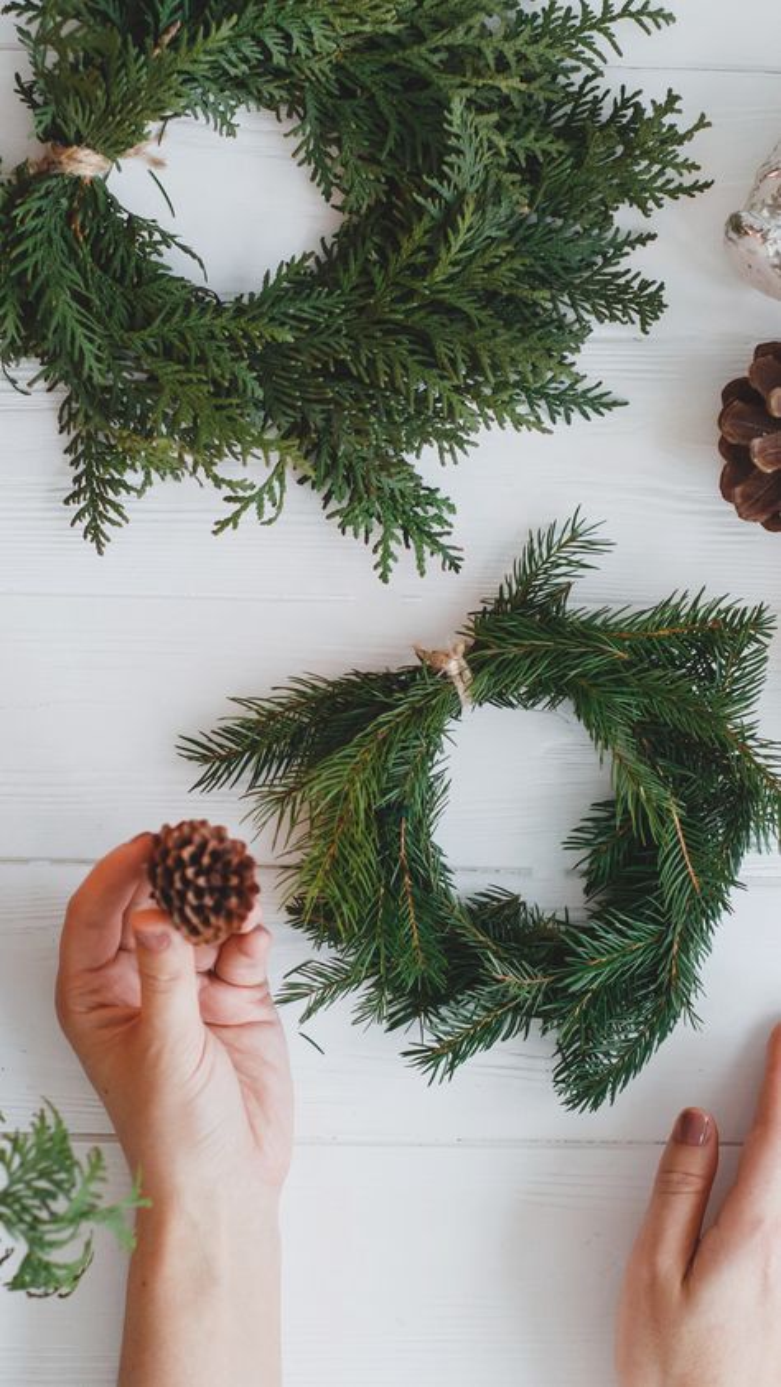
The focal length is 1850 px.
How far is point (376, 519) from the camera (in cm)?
76.7
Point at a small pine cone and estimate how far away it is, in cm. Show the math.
Position in the image: (203, 880)
Endpoints: (177, 824), (229, 934)
Span in pixels = sqrt((229 - 177)^2 + (934 - 824)^2) = 122 px
True span ≈ 4.3 cm
Distance = focal length * true span / span in pixels = 1850 * 4.3 / 122 = 65.2 cm
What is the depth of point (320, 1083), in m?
0.80
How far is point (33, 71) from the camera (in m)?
0.73
